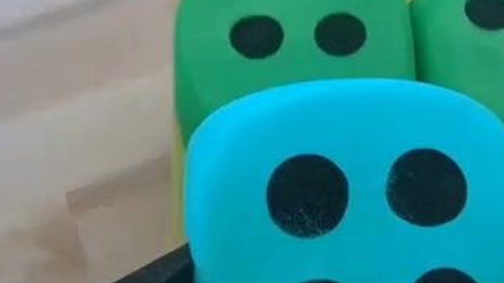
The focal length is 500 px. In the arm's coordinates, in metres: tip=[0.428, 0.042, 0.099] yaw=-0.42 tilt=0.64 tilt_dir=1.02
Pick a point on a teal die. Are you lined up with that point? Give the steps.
Teal die: pixel (360, 253)
Going straight down, the gripper lands at: (373, 258)
Error right in the image: about -0.005 m
Error up in the image: about 0.000 m
Image right, in the arm's axes = (cos(yaw), sin(yaw)) = (cos(-0.42), sin(-0.42)) = (0.913, -0.408)
Image up, in the arm's axes = (-sin(yaw), cos(yaw)) = (0.408, 0.913)
Move = error right * image right + error up * image up = -0.005 * (0.913, -0.408) + 0.000 * (0.408, 0.913) = (-0.005, 0.002) m
Goal = tip + move = (0.428, 0.042) + (-0.005, 0.002) = (0.423, 0.044) m
Distance to move = sqrt((-0.005)^2 + 0.002^2) = 0.005 m
Lined up (within 0.02 m)? 0.005 < 0.02, so yes
